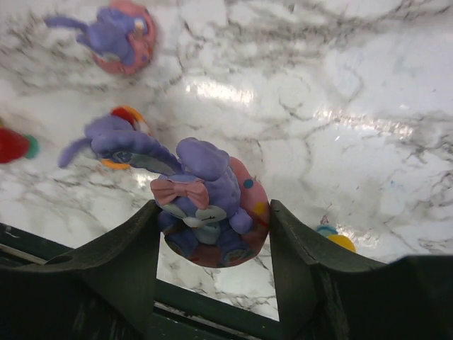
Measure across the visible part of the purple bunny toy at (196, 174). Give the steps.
Actual size ≈ 3.5 cm
Edges: (159, 205), (225, 152)
Size in pixels = √((225 − 159)² + (205 − 152)²) = 85 px
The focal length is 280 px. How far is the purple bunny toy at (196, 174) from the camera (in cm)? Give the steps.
Distance = focal length × actual size ÷ size in pixels = 280 × 3.5 ÷ 85 = 11.5 cm
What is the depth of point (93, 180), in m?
0.281
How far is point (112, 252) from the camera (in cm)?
8.2
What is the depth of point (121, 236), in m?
0.096
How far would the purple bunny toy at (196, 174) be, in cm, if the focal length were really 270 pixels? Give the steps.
Distance = focal length × actual size ÷ size in pixels = 270 × 3.5 ÷ 85 = 11.1 cm
